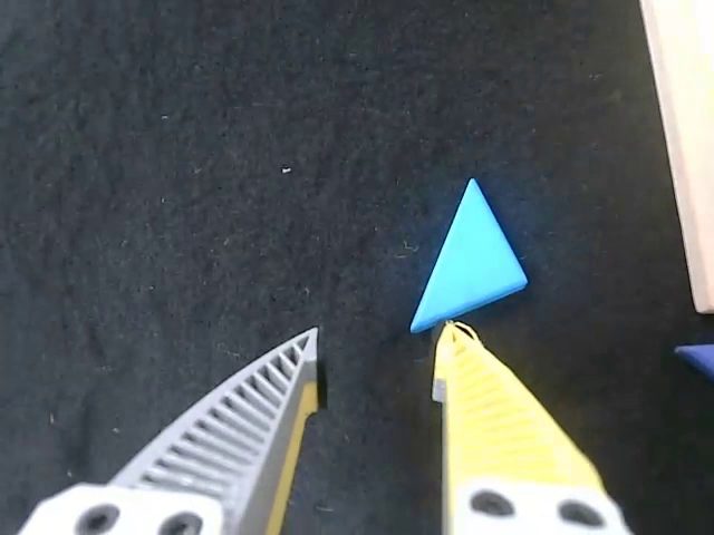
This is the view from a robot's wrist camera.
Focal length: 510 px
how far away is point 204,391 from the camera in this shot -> approx. 156 mm
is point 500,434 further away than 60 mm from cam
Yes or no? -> yes
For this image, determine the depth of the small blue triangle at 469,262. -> approx. 139 mm
